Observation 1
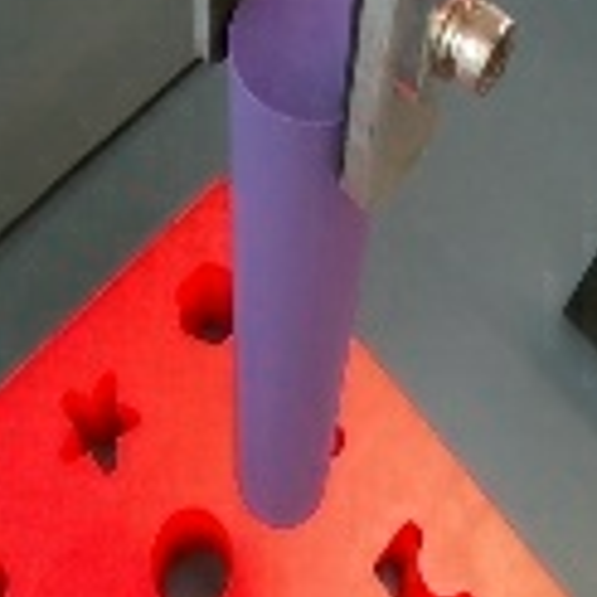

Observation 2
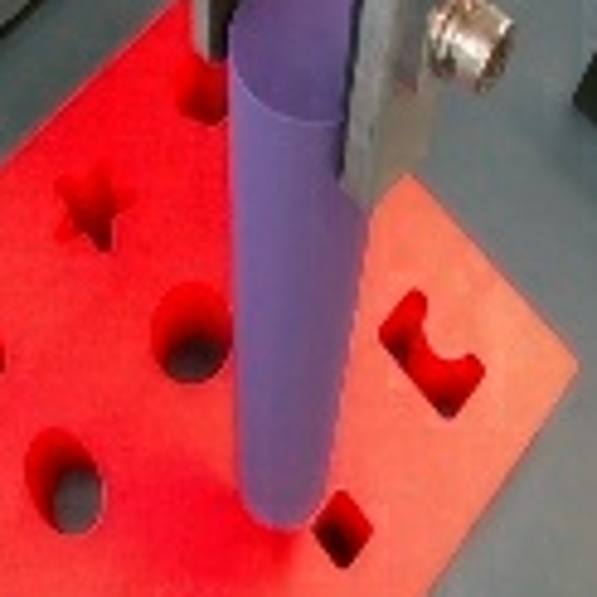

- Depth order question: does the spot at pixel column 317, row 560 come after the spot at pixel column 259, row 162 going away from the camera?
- Yes
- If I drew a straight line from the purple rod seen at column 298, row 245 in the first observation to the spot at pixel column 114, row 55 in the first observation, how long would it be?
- 12.6 in
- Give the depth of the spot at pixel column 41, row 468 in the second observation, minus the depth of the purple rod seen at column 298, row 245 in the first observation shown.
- 5.9 in
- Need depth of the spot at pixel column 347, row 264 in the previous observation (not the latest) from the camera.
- 7.2 in
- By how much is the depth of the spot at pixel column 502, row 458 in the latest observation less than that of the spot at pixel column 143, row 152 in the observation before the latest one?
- 6.0 in
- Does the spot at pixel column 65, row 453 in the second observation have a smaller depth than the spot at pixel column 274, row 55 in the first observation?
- No
